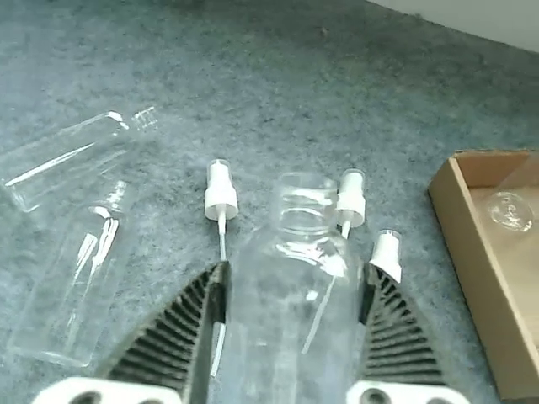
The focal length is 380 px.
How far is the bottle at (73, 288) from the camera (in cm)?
24.4
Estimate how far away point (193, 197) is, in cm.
27.8
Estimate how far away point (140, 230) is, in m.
0.262
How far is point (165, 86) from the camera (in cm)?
33.2
